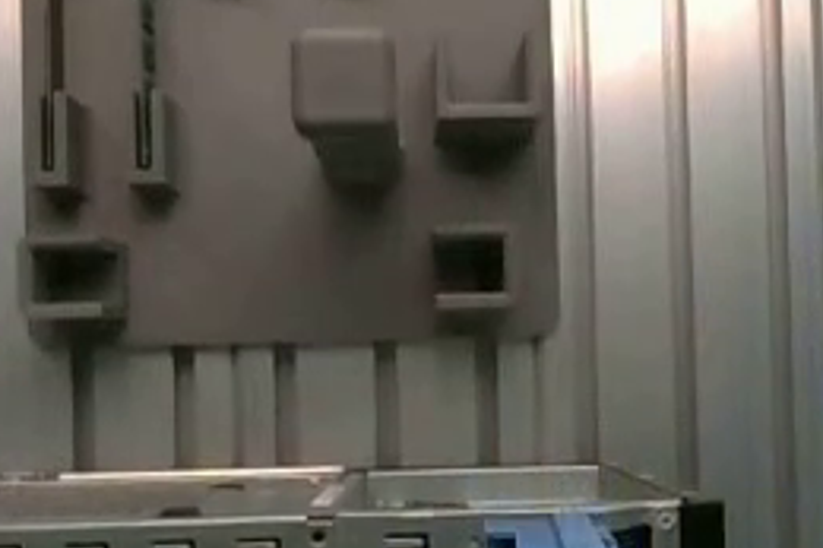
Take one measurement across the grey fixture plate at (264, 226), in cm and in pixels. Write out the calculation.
True size ≈ 20.3 cm
Edges: (28, 71), (550, 60)
Size in pixels = √((550 - 28)² + (71 - 60)²) = 522 px
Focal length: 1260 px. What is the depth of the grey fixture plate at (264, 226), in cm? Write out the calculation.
Depth = focal length · true size / size in pixels = 1260 · 20.3 / 522 = 49.0 cm
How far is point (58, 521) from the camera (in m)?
0.327
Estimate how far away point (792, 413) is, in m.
0.506
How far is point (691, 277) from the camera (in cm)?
50.6
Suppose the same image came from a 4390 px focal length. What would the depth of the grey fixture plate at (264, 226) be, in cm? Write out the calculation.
Depth = focal length · true size / size in pixels = 4390 · 20.3 / 522 = 170.7 cm
